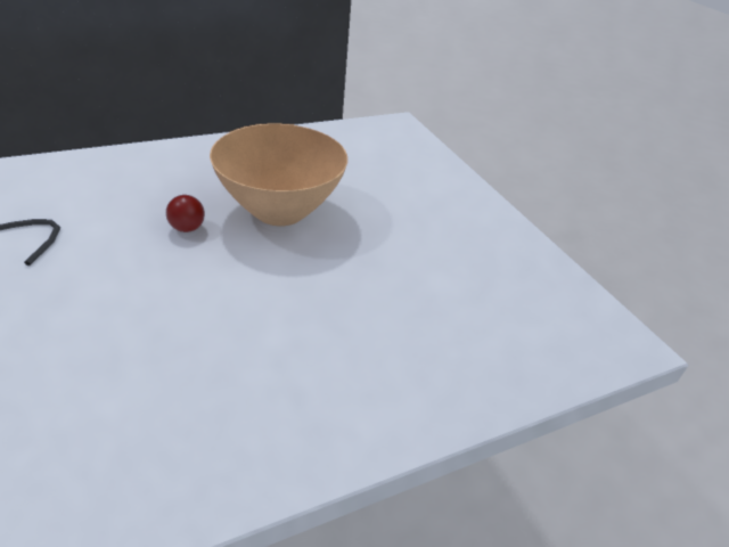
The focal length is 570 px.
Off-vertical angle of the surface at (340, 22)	0°
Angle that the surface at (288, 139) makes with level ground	67°
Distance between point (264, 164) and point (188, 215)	13.6 centimeters
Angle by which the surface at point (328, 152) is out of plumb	22°
